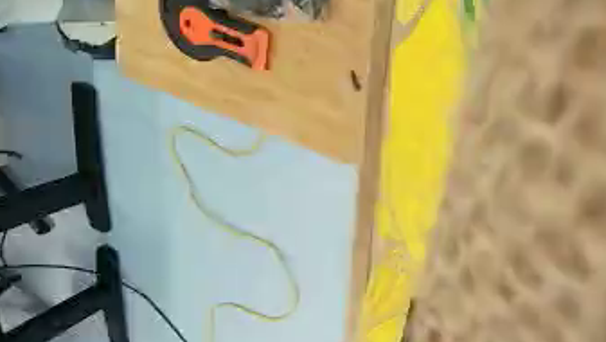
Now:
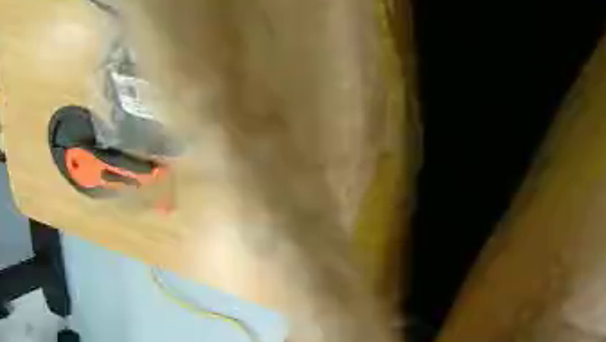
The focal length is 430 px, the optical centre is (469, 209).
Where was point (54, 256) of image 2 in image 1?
[97, 173]
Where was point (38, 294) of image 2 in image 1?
[80, 208]
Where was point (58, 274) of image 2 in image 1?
[100, 190]
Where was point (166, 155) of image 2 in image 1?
[269, 16]
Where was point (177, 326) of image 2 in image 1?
[211, 245]
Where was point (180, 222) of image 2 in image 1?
[274, 81]
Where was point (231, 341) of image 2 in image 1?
[261, 261]
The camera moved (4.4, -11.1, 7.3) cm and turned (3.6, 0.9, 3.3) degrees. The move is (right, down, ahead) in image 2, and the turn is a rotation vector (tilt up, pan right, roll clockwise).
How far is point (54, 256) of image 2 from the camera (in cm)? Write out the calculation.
Match in image 1: (97, 173)
Lens distortion: too large to triangulate
Depth ≈ 140.2 cm
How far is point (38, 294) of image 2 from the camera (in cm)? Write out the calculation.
Match in image 1: (80, 208)
Lens distortion: too large to triangulate
Depth ≈ 149.2 cm
